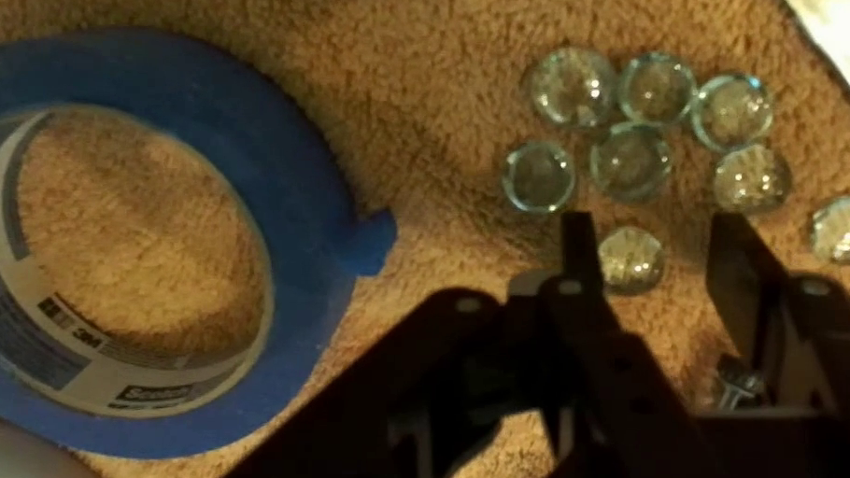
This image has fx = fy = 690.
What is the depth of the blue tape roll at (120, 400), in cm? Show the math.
Real size ~ 10.7 cm
Edges: (159, 32), (159, 457)
Size in the image = 457 - 32 = 425 px
Depth = focal length * real size / size in the image = 690 * 10.7 / 425 = 17.4 cm
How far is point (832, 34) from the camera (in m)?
0.16
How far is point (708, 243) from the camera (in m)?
0.18
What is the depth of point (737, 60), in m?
0.16
